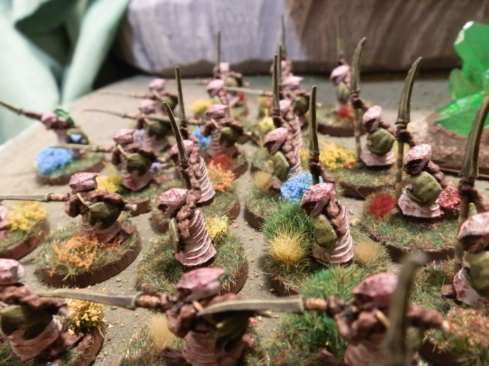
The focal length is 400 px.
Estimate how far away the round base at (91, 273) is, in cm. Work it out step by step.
Opposite edges: (46, 283), (139, 237)
Physical size ~ 2.6 cm
Size in pixels = sqrt((139 - 46)**2 + (283 - 237)**2) = 104 px
Distance = focal length * physical size / size in pixels = 400 * 2.6 / 104 = 10.0 cm
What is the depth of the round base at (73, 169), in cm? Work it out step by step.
Opposite edges: (35, 179), (103, 164)
Physical size ~ 2.6 cm
Size in pixels = sqrt((103 - 35)**2 + (179 - 164)**2) = 70 px
Distance = focal length * physical size / size in pixels = 400 * 2.6 / 70 = 14.9 cm
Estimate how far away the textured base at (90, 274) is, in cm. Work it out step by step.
Opposite edges: (44, 281), (141, 242)
Physical size ~ 2.6 cm
Size in pixels = sqrt((141 - 44)**2 + (281 - 242)**2) = 105 px
Distance = focal length * physical size / size in pixels = 400 * 2.6 / 105 = 9.9 cm
